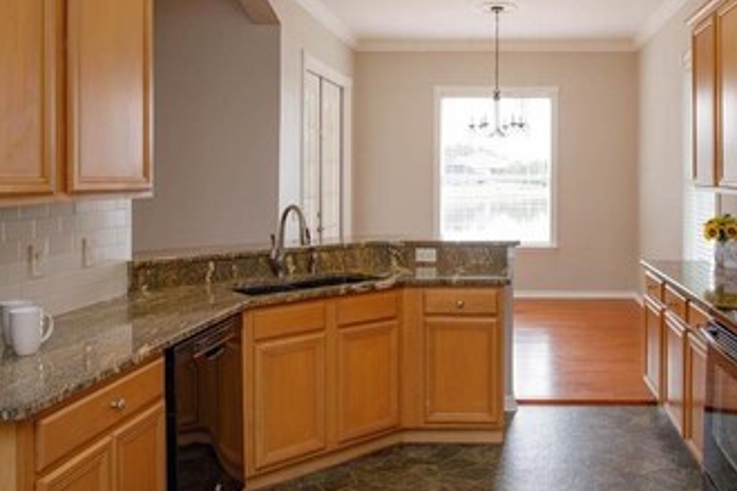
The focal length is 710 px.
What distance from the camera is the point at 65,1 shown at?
2.50 metres

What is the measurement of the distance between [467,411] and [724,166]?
1.91 meters

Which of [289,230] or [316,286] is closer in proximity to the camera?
[316,286]

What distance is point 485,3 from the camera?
626 cm

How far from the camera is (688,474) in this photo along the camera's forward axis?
336 centimetres

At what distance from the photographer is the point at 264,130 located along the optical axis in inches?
224

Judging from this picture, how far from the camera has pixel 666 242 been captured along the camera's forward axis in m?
6.49

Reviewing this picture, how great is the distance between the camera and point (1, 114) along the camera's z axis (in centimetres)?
224

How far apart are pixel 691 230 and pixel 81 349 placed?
4784mm

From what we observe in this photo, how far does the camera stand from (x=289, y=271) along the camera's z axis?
158 inches

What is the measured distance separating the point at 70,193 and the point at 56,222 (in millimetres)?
601

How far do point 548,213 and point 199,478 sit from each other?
6.15 m

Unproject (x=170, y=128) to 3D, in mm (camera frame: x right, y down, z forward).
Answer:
(-1485, -923, 5852)

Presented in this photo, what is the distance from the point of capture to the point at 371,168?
8590mm

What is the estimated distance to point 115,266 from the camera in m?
3.54

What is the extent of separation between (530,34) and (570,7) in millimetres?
1284

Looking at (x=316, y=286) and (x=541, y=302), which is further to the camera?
(x=541, y=302)

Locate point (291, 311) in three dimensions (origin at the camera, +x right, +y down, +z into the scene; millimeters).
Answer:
(-336, 301, 3467)

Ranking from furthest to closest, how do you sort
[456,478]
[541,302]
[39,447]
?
[541,302]
[456,478]
[39,447]

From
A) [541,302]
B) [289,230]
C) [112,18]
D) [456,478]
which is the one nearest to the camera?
[112,18]

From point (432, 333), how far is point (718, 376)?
5.42 ft

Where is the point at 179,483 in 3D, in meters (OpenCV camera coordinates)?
(-0.65, 0.85, 2.79)

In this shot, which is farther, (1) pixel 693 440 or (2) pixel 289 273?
(2) pixel 289 273
